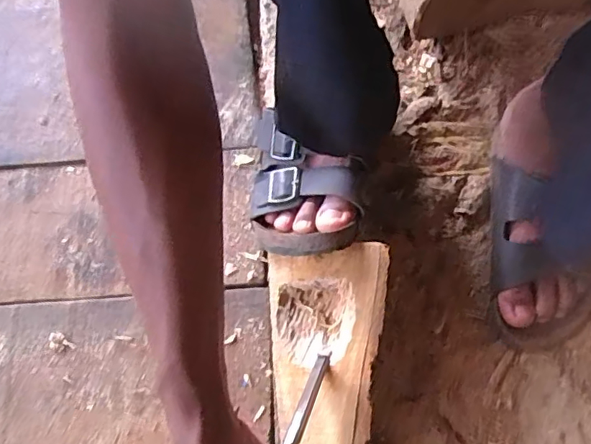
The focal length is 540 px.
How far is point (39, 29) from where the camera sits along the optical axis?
655 mm

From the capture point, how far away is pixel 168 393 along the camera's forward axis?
300 millimetres

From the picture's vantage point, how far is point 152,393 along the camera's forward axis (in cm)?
48.4

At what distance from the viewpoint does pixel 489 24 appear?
24.29 inches

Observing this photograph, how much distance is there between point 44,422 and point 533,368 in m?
0.456

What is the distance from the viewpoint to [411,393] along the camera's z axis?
1.557 feet

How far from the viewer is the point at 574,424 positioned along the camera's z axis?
47.1 cm

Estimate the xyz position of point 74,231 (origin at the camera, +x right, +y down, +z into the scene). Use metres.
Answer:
(-0.227, 0.012, 0.553)

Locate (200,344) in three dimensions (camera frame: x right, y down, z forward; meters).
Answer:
(-0.054, 0.071, 0.304)

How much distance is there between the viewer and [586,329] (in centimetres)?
50.3

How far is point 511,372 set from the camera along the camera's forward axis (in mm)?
498

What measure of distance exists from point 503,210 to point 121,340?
1.249ft

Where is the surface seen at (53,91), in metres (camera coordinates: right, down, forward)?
(-0.273, -0.144, 0.621)

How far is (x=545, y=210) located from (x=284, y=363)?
0.271m

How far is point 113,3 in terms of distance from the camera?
0.850ft
